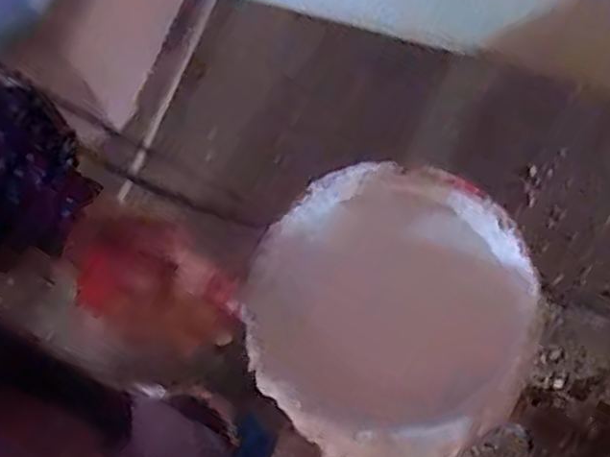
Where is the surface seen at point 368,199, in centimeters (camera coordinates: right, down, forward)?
(4.6, -2.1, 51.4)

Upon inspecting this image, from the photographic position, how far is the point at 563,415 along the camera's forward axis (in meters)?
0.640

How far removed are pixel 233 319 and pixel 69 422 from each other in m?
0.134

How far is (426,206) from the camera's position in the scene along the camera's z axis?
0.501 meters

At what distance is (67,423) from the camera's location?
0.499 meters

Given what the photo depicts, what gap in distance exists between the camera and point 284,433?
0.700 metres

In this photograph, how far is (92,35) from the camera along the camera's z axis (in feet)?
4.251

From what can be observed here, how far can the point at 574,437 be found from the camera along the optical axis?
2.047 ft

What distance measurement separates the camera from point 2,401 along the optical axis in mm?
482

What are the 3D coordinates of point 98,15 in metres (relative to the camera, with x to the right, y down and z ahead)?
(-0.336, -0.355, 1.289)

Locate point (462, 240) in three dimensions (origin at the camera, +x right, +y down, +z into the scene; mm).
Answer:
(109, 8, 493)

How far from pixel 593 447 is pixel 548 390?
0.066 meters

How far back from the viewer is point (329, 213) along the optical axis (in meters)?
0.511

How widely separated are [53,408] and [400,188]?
0.265 metres

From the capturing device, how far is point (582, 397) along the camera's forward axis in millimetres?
647
